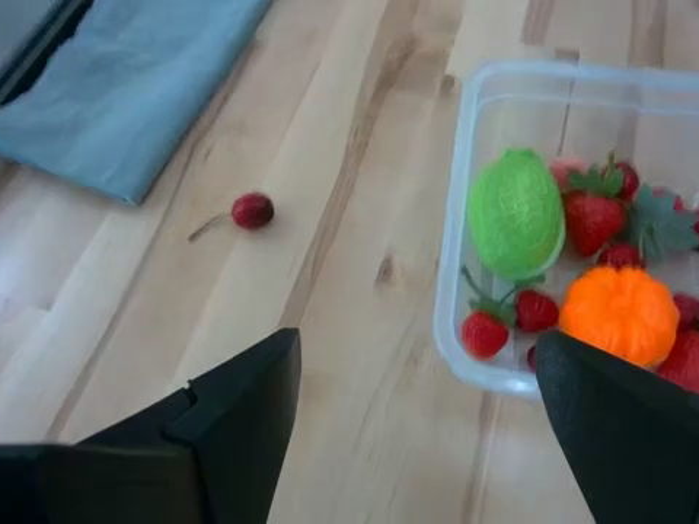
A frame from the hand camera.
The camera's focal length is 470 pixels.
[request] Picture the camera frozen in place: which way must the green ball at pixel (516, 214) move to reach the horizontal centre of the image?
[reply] left
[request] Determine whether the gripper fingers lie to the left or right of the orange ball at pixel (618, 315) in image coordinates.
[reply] left
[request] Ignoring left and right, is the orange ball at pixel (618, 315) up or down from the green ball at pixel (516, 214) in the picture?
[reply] down
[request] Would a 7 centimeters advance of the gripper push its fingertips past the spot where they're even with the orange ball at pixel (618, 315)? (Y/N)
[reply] N.
